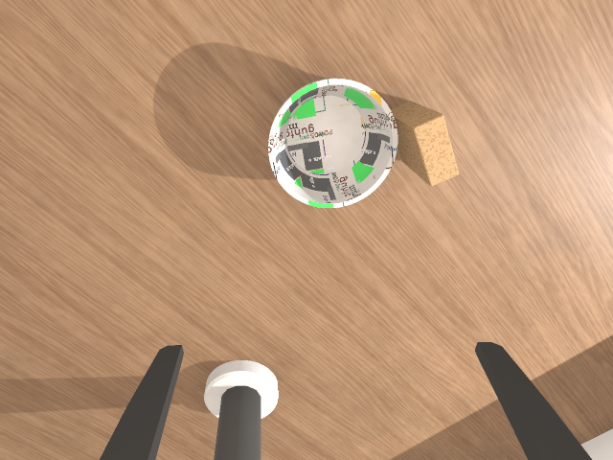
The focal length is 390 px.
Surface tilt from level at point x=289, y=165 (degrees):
64
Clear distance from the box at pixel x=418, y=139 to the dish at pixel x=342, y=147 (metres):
0.005
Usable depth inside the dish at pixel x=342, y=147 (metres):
0.043
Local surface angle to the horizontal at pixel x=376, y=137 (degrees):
68
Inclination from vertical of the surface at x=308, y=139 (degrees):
90
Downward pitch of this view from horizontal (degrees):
63
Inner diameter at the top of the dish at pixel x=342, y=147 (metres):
0.097
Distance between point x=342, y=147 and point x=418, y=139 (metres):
0.084
